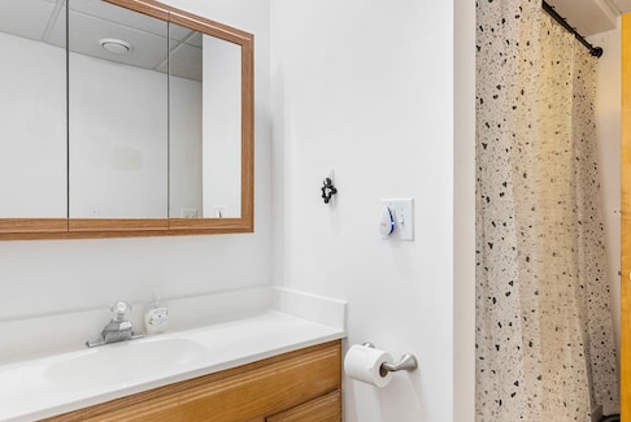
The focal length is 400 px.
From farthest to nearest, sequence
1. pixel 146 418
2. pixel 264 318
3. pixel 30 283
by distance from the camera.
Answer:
1. pixel 264 318
2. pixel 30 283
3. pixel 146 418

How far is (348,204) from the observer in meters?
1.50

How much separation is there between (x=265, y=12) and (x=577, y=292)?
217 centimetres

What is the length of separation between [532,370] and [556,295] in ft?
1.48

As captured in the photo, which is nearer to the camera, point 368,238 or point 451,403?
point 451,403

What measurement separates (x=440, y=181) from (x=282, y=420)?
910 mm

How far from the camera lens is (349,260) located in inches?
58.8

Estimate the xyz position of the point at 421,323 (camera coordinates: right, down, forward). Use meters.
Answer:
(0.34, 0.36, 1.24)

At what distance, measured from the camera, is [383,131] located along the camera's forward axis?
1.38 metres

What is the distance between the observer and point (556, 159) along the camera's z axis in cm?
196

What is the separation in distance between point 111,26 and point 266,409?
55.1 inches

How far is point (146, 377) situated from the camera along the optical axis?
1.09 metres

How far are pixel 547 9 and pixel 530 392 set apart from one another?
5.81ft

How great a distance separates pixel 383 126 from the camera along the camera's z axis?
1.38m

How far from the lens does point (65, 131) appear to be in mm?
1392

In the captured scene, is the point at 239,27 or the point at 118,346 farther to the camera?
the point at 239,27

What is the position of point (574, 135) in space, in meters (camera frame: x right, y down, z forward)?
(1.50, -0.43, 2.22)

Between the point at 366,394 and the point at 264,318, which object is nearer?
the point at 366,394

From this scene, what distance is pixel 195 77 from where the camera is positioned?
1661 millimetres

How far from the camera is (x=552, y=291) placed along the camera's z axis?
184 centimetres

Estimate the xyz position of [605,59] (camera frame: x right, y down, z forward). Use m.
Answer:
(1.83, -0.95, 2.43)

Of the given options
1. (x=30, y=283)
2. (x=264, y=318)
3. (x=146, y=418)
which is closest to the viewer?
(x=146, y=418)

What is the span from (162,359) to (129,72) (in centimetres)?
103
